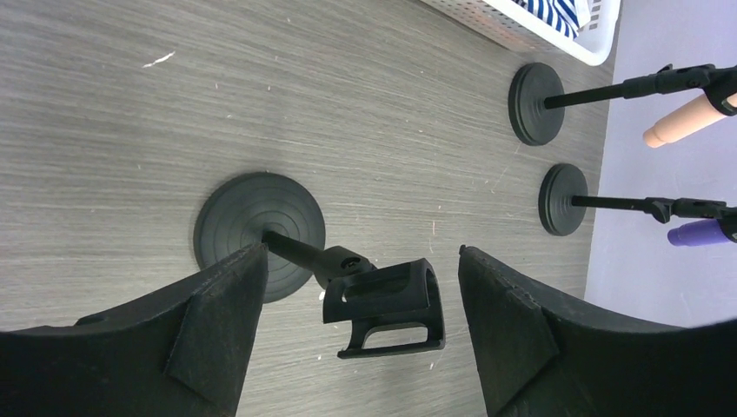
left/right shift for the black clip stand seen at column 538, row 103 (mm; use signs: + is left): -230
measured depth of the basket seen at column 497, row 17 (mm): 375
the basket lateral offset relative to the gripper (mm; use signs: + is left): -133
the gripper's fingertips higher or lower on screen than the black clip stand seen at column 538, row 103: lower
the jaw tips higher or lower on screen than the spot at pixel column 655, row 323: higher
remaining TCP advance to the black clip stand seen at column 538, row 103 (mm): 348
